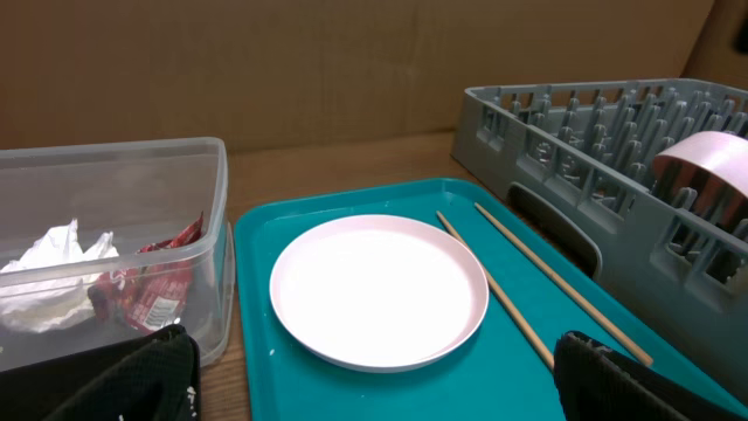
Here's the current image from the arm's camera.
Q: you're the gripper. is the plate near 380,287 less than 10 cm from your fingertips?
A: no
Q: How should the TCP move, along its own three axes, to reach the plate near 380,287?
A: right 0.5 cm, down 14.0 cm and forward 20.8 cm
